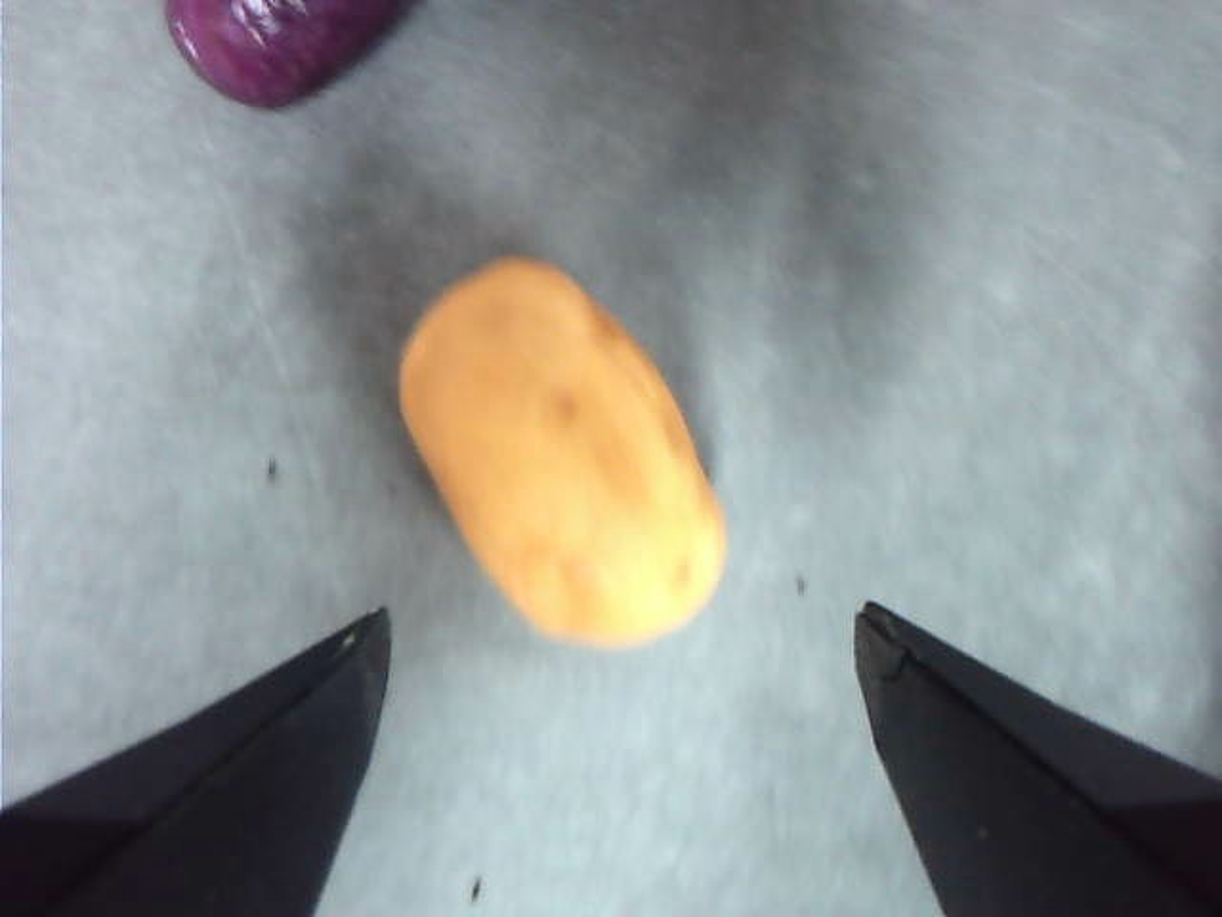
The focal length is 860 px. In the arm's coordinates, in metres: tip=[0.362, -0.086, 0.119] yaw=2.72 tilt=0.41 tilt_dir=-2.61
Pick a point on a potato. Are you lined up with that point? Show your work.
Potato: pixel (564, 455)
Where the gripper would land: (563, 579)
Offset right in the picture ≈ -0.001 m
Offset up in the picture ≈ 0.026 m
Picture right, in the arm's axes = (cos(yaw), sin(yaw)) = (cos(2.72), sin(2.72)) = (-0.912, 0.409)
Picture up, in the arm's axes = (-sin(yaw), cos(yaw)) = (-0.409, -0.912)
Move = offset right · picture right + offset up · picture up = -0.001 · (-0.912, 0.409) + 0.026 · (-0.409, -0.912) = (-0.010, -0.024) m
Goal = tip + move = (0.362, -0.086) + (-0.010, -0.024) = (0.352, -0.110) m
Length of the move = √((-0.010)² + (-0.024)²) = 0.026 m
Lined up (within 0.02 m)? 0.026 ≥ 0.02, so no
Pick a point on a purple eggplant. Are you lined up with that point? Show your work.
Purple eggplant: pixel (279, 39)
Where the gripper would land: (563, 579)
Offset right in the picture ≈ -0.058 m
Offset up in the picture ≈ 0.117 m
Picture right, in the arm's axes = (cos(yaw), sin(yaw)) = (cos(2.72), sin(2.72)) = (-0.912, 0.409)
Picture up, in the arm's axes = (-sin(yaw), cos(yaw)) = (-0.409, -0.912)
Move = offset right · picture right + offset up · picture up = -0.058 · (-0.912, 0.409) + 0.117 · (-0.409, -0.912) = (0.005, -0.130) m
Goal = tip + move = (0.362, -0.086) + (0.005, -0.130) = (0.367, -0.216) m
Length of the move = √(0.005² + (-0.130)²) = 0.130 m
Lined up (within 0.02 m)? 0.130 ≥ 0.02, so no
